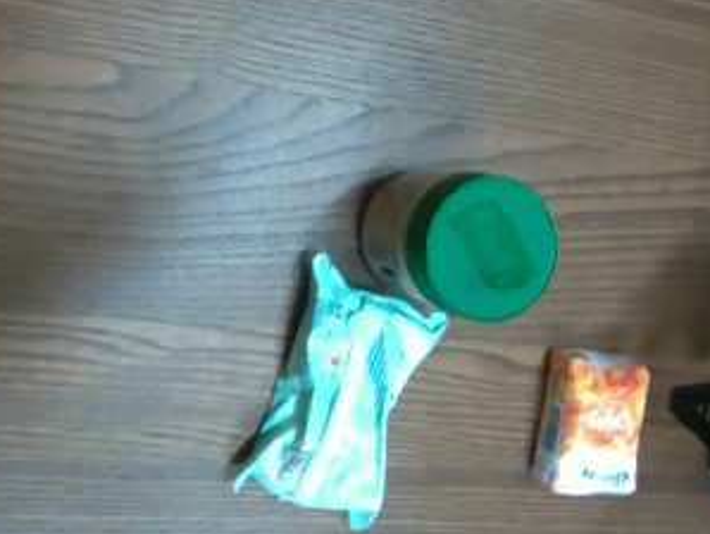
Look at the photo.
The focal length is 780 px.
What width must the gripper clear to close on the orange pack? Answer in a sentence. A grasp on the orange pack requires a jaw opening of about 5.3 cm.
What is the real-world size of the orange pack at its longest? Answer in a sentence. The real-world length of the orange pack comes to approximately 7.7 cm.
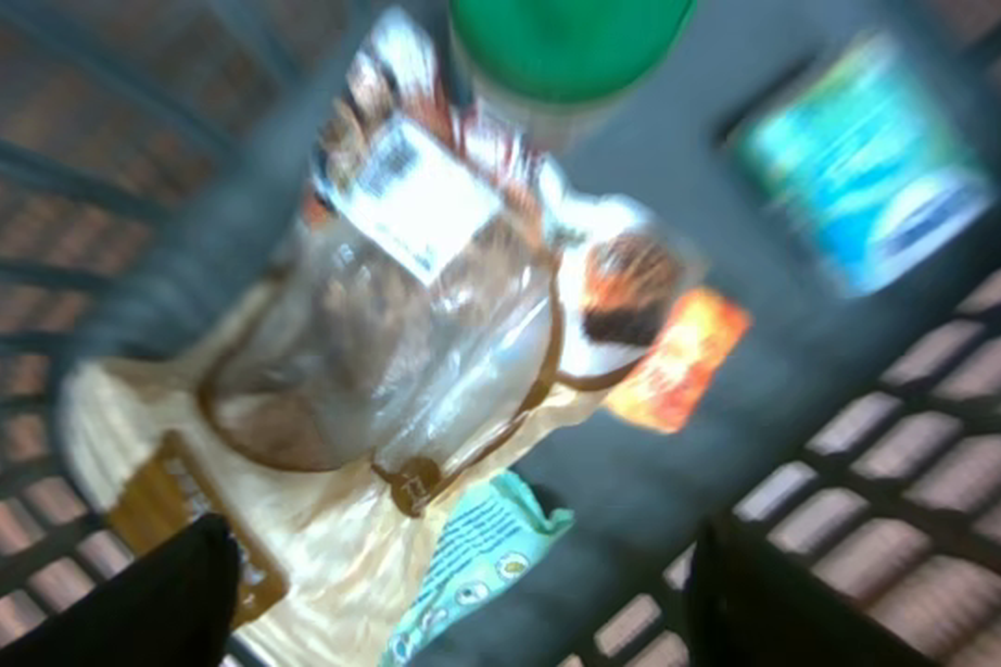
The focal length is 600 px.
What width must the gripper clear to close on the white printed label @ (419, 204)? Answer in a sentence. A grasp on the white printed label @ (419, 204) requires a jaw opening of about 4.6 cm.
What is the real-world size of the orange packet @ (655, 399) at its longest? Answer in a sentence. The real-world length of the orange packet @ (655, 399) comes to approximately 5.4 cm.
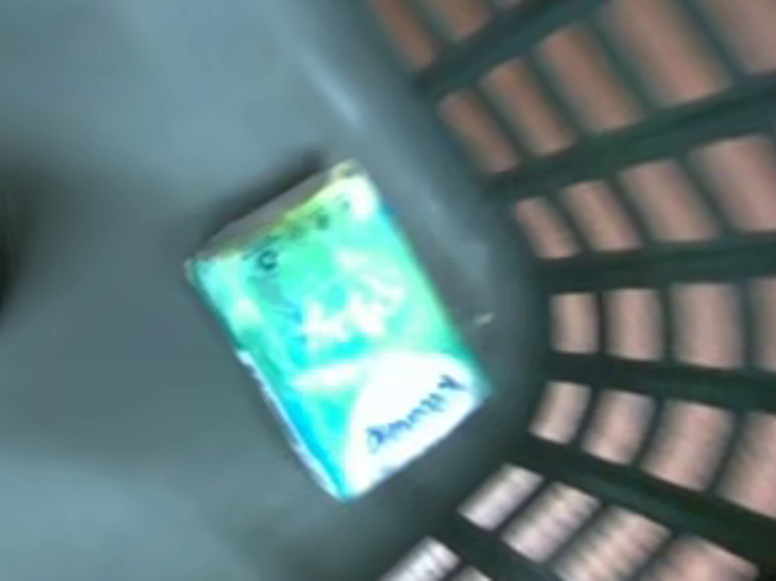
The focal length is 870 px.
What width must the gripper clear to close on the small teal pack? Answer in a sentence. A grasp on the small teal pack requires a jaw opening of about 5.0 cm.
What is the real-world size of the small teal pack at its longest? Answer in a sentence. The real-world length of the small teal pack comes to approximately 7.5 cm.
